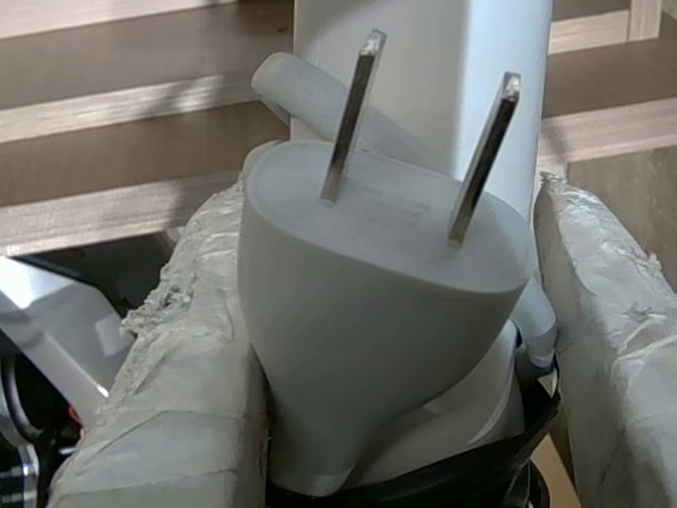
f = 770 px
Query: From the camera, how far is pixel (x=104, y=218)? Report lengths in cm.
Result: Somewhere near 37.3 centimetres.
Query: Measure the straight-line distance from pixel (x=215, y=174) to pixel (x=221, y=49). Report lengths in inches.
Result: Looks like 4.5 inches.
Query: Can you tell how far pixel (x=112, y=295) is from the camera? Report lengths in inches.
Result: 27.4 inches or so.
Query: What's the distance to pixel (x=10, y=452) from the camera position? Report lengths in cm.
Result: 77.3 centimetres, roughly.
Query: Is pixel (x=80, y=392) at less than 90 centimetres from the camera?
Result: Yes.
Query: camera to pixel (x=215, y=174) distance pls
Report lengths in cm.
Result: The depth is 37.8 centimetres.
